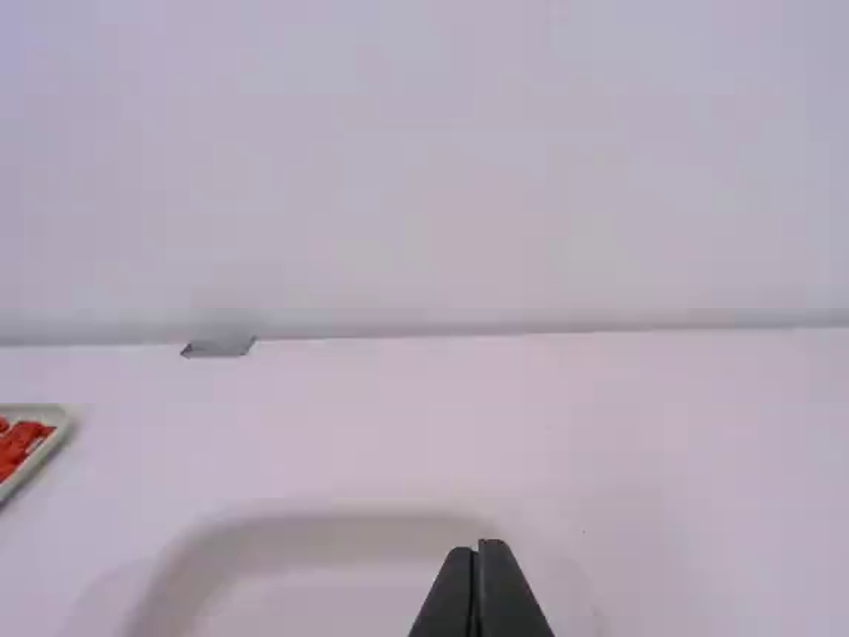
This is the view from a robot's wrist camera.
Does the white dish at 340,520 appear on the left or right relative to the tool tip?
left
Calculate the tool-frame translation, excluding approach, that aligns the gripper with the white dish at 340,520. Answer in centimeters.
8 centimeters to the left, 15 centimeters down
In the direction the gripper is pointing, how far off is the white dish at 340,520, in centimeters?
~19 centimeters
